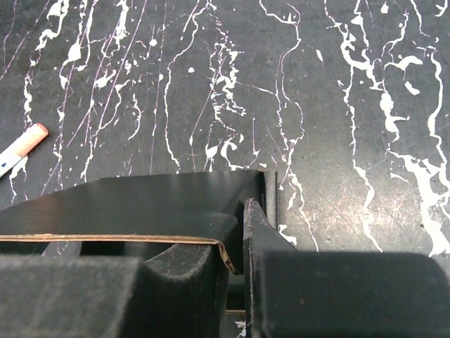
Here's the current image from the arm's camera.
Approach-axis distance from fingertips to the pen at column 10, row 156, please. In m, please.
0.094 metres forward.
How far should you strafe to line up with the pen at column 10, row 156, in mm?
About 196 millimetres to the left, I think.
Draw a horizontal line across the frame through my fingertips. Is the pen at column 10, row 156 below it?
No.
